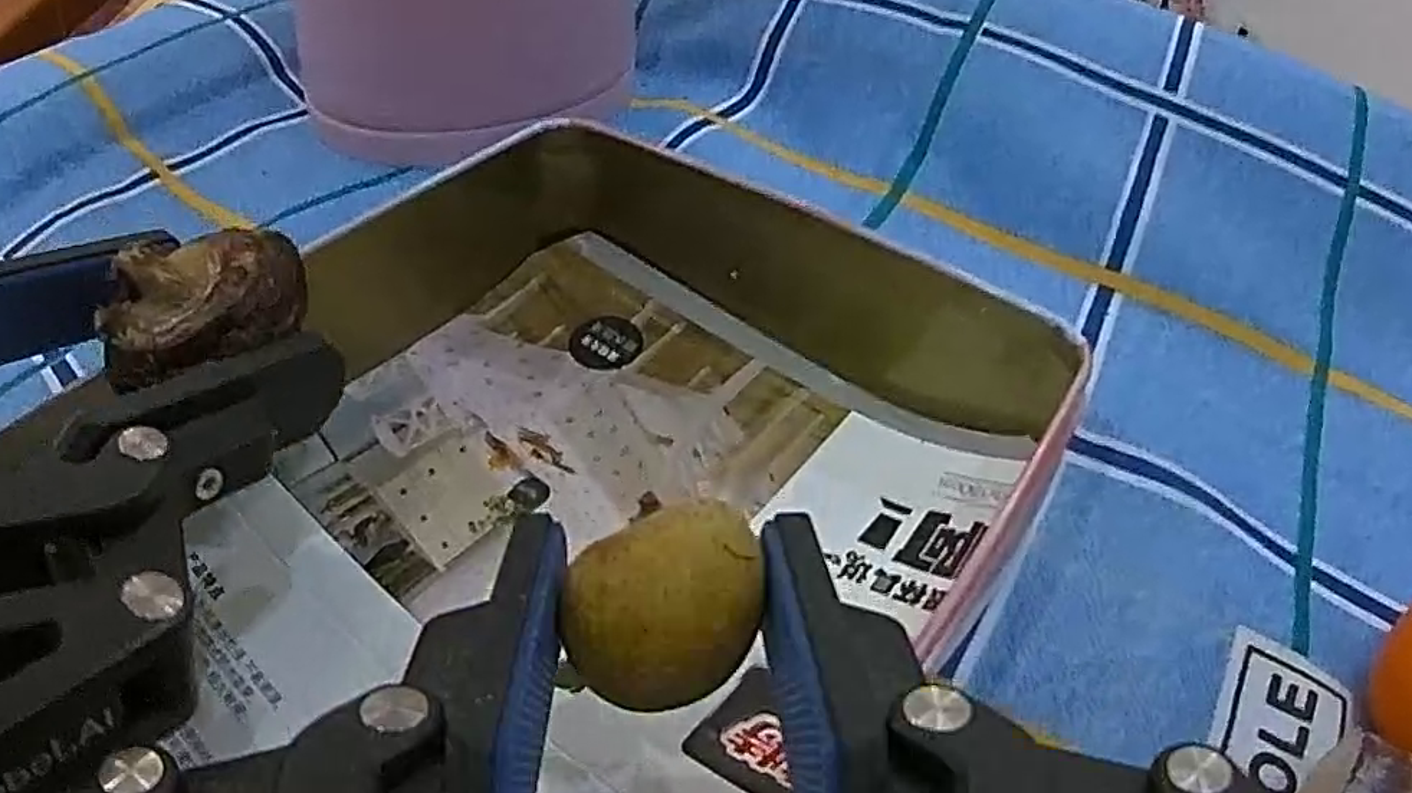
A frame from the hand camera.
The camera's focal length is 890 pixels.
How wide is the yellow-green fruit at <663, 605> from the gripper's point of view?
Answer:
2.7 centimeters.
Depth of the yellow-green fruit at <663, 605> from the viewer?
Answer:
10.2 centimeters.
